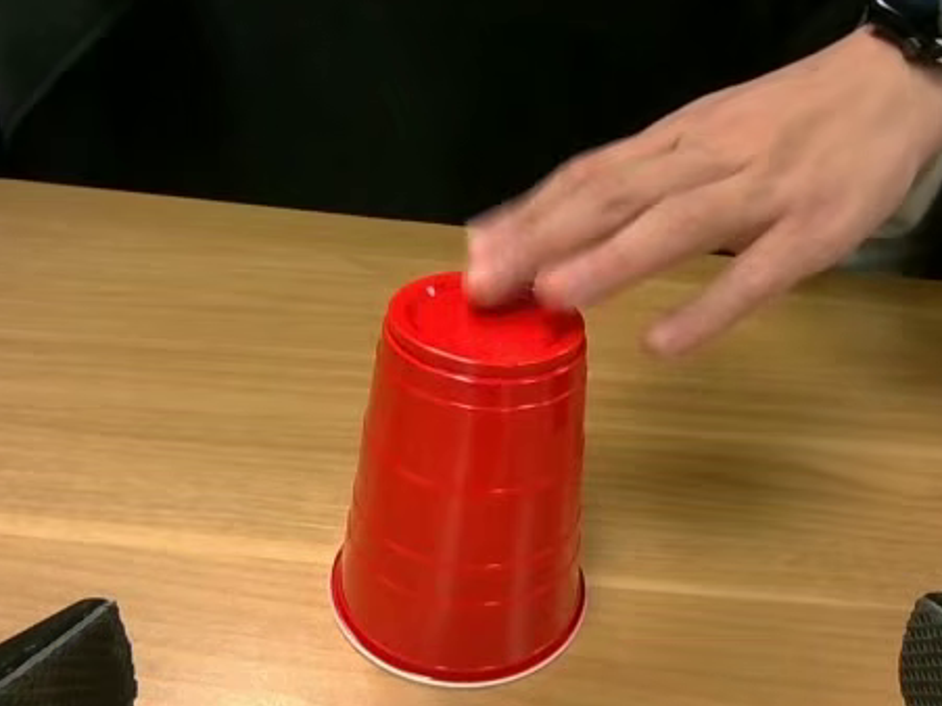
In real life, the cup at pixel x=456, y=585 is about 132 mm long.
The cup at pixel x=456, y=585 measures 71 mm across.
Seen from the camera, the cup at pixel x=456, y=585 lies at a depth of 253 mm.
